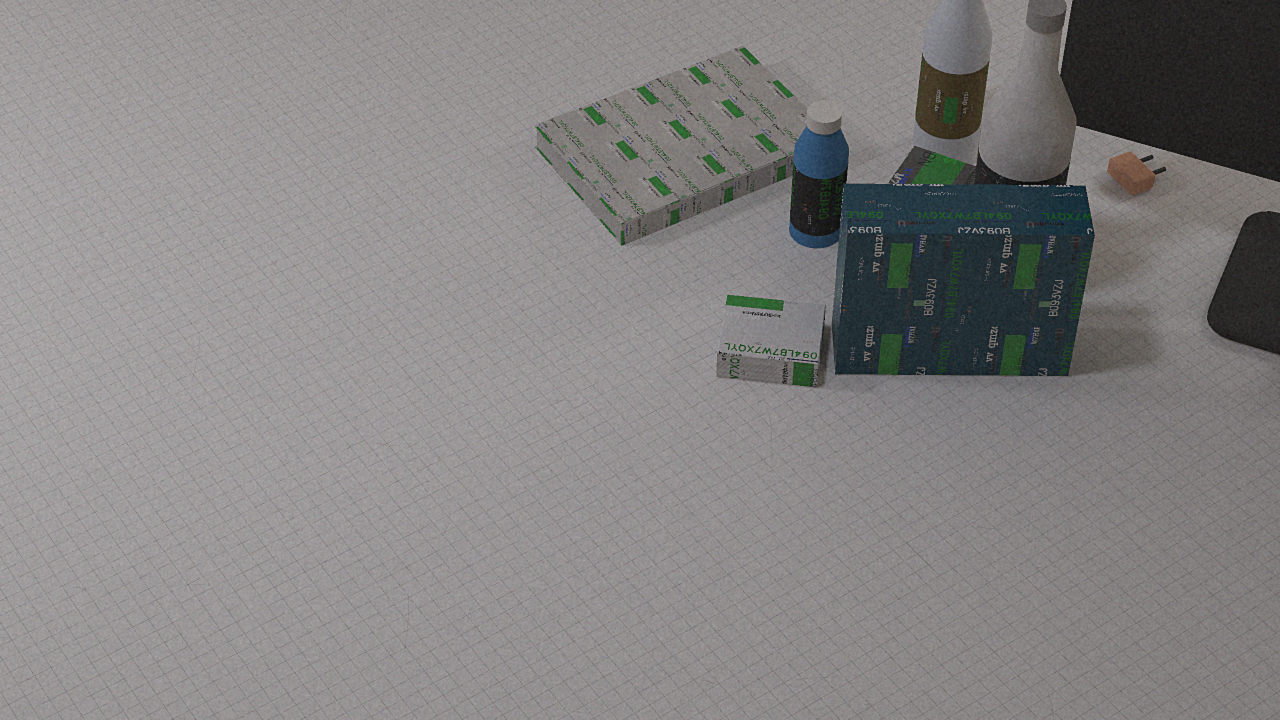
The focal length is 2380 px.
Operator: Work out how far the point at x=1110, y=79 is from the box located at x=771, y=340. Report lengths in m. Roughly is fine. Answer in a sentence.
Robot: The vector from the point at x=1110, y=79 to the box located at x=771, y=340 has a length of 0.4 metres.
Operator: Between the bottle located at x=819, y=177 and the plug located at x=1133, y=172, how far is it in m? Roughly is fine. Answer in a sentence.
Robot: In the real scene, the plug located at x=1133, y=172 and the bottle located at x=819, y=177 are separated by 0.3 metres, point to point.
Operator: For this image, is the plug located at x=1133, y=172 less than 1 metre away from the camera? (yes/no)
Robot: No
